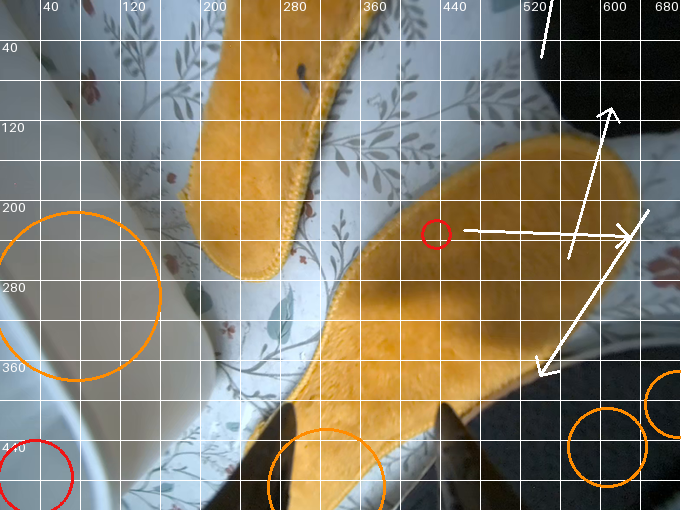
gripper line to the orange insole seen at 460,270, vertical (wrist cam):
up 34 mm
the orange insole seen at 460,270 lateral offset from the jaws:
right 34 mm
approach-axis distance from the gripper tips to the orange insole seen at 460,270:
34 mm
